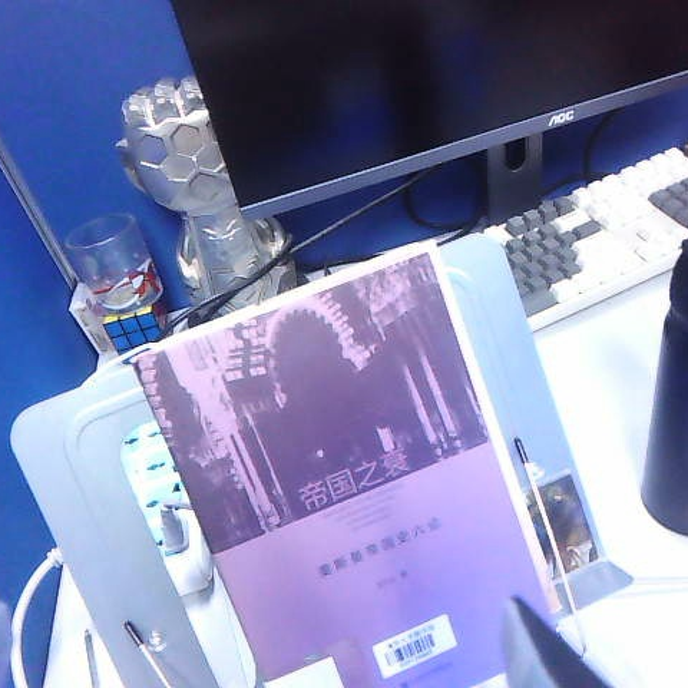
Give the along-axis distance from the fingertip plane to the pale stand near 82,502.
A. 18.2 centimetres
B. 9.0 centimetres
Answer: A
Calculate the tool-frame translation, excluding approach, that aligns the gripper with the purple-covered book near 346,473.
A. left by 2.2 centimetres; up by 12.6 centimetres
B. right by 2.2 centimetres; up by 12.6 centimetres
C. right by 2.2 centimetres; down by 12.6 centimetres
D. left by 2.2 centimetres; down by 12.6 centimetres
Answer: C
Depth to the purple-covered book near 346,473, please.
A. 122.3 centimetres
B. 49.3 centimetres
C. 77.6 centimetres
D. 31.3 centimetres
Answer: D
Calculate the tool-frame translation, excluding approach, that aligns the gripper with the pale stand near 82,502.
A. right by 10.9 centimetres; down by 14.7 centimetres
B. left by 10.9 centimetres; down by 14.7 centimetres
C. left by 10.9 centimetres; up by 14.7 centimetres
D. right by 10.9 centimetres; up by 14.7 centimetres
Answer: B
